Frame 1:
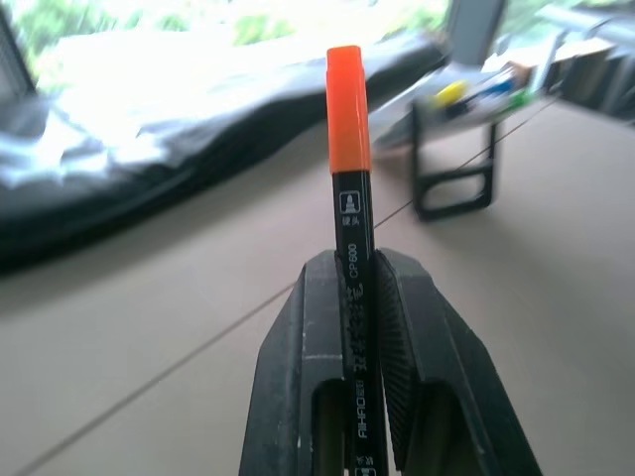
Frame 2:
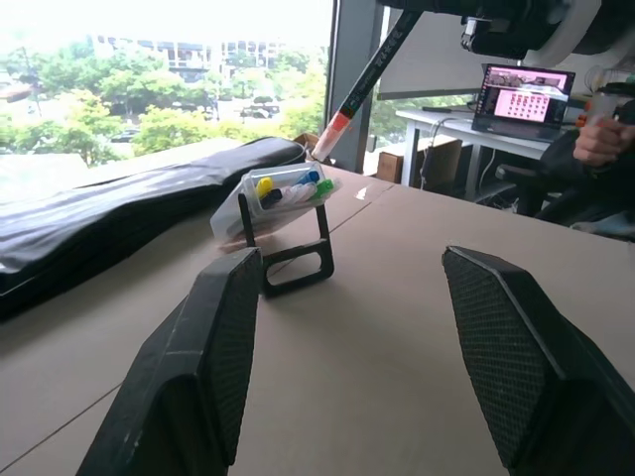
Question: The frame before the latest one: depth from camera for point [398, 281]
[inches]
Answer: 3 in

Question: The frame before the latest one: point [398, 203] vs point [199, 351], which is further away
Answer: point [398, 203]

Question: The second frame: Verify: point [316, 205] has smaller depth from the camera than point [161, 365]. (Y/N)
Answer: N

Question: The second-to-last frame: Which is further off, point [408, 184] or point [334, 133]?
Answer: point [408, 184]

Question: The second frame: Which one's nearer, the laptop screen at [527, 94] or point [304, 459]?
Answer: point [304, 459]

